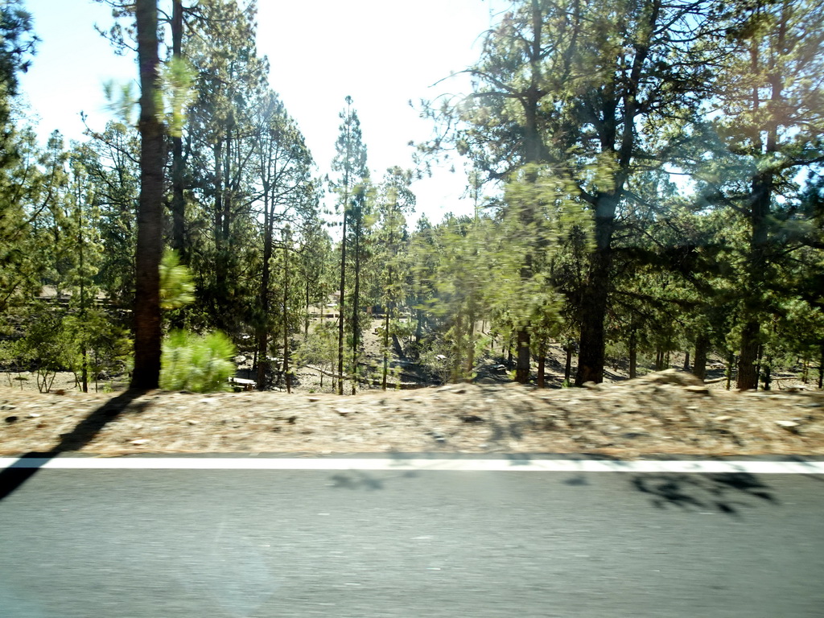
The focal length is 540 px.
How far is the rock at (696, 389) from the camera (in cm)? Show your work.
Opposite edges: (684, 387), (709, 390)
Physical span ~ 25.1 cm
Span in pixels = sqrt((709 - 684)**2 + (390 - 387)**2) = 25 px
Depth = focal length * physical span / span in pixels = 540 * 25.1 / 25 = 542.2 cm
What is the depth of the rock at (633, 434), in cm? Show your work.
Opposite edges: (621, 435), (649, 433)
Physical span ~ 22.7 cm
Span in pixels = sqrt((649 - 621)**2 + (435 - 433)**2) = 28 px
Depth = focal length * physical span / span in pixels = 540 * 22.7 / 28 = 437.8 cm
